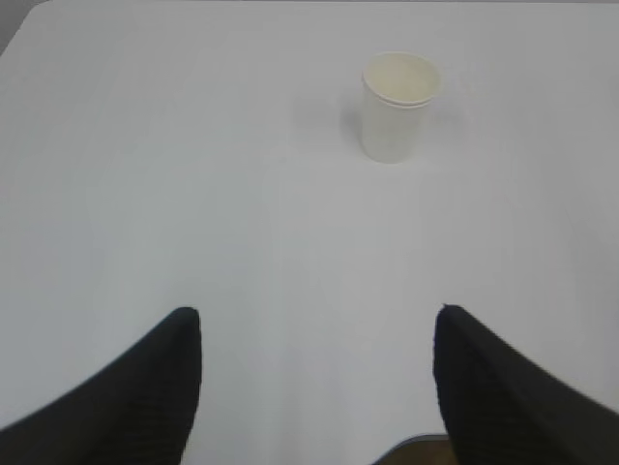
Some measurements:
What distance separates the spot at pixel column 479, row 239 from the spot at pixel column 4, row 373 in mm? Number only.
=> 395
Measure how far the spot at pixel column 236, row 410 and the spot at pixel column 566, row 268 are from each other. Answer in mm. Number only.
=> 297
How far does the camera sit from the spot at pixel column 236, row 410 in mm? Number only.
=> 337
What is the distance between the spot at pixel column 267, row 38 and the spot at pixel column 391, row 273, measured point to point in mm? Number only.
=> 364
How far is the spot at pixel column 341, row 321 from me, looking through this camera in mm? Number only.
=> 380
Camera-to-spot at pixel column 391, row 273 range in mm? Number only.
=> 407
